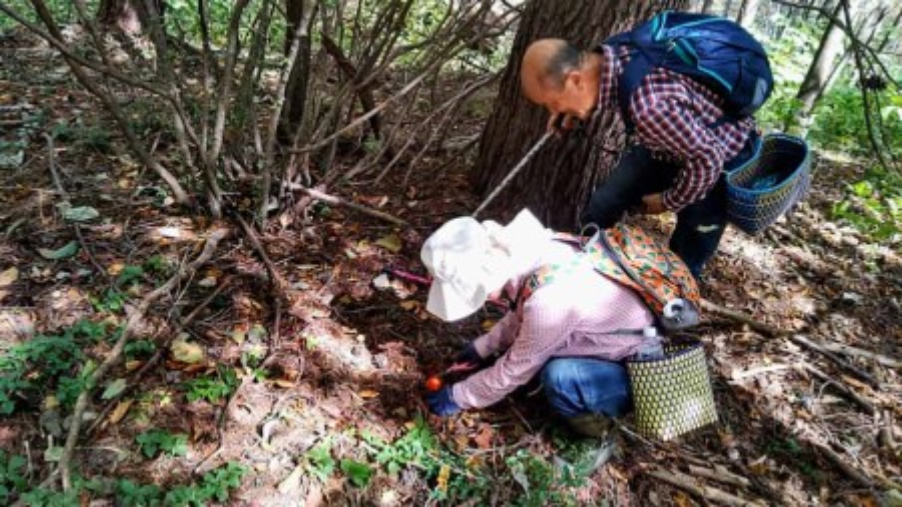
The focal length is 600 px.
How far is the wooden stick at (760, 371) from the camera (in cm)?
298.0
